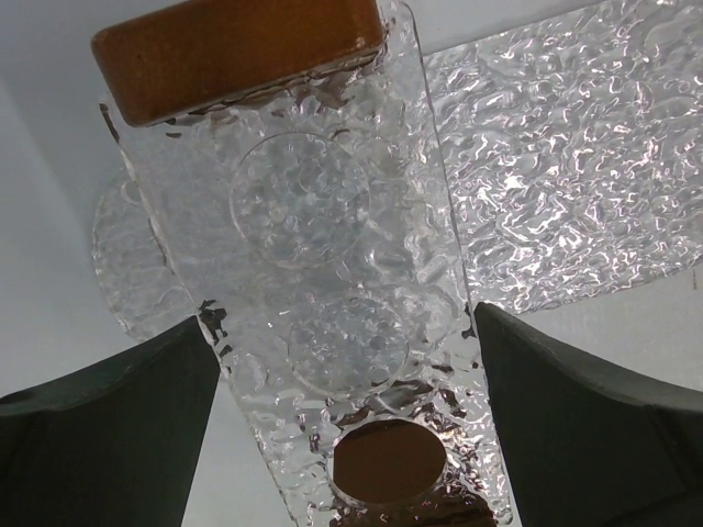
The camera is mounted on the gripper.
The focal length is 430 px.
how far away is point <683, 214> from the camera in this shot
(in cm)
approx. 18cm
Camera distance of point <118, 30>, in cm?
approx. 9cm
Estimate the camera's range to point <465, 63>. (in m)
approx. 0.16m
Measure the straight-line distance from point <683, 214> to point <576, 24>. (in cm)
approx. 9cm
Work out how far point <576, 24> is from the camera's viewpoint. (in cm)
approx. 16cm
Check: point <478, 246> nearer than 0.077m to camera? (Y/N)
N
